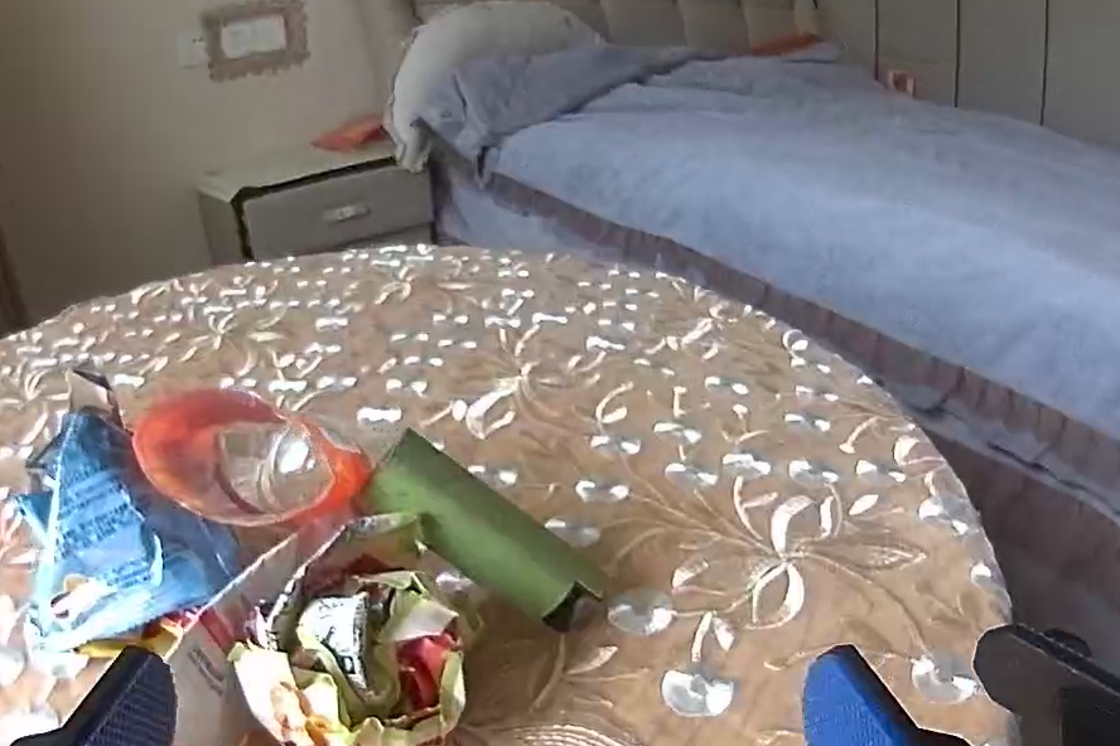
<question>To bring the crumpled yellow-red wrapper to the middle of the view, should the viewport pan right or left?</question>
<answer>left</answer>
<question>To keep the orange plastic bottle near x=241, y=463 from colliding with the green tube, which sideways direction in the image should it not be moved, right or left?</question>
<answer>right</answer>
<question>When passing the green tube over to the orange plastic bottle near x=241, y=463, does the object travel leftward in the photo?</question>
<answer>yes</answer>
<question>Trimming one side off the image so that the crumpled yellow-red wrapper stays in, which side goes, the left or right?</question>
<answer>right</answer>
